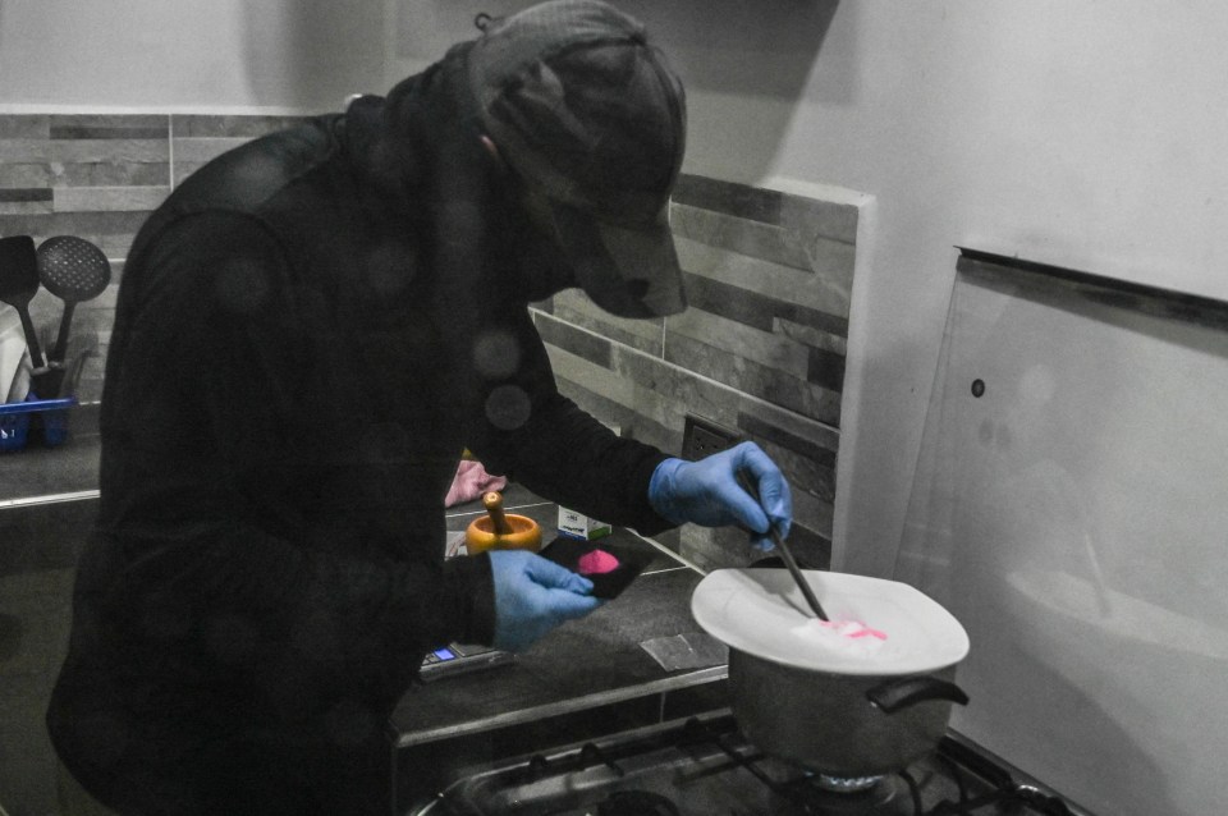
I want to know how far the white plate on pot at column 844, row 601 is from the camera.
about 181 cm
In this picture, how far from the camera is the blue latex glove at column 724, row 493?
about 188 cm
